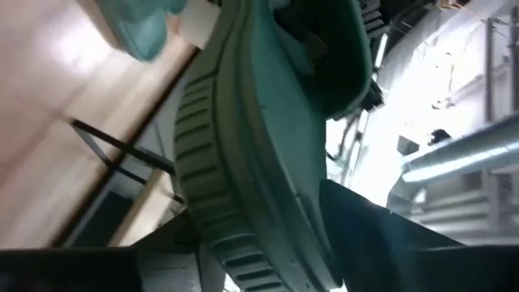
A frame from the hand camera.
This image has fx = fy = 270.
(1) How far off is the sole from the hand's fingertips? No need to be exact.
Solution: 4 cm from the fingertips.
